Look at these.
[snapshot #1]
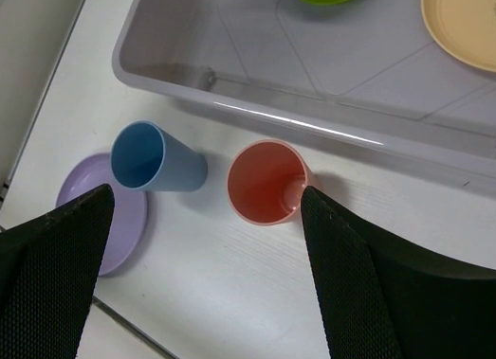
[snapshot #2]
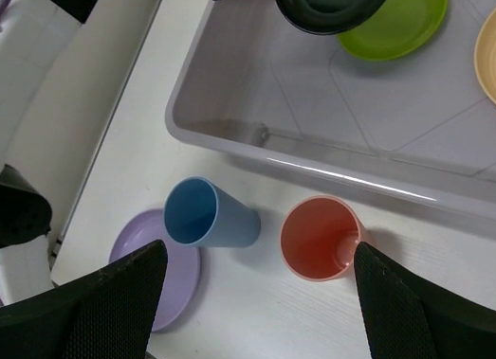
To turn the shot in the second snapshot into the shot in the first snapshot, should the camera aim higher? no
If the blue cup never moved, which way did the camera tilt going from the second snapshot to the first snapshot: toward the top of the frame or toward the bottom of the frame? toward the bottom of the frame
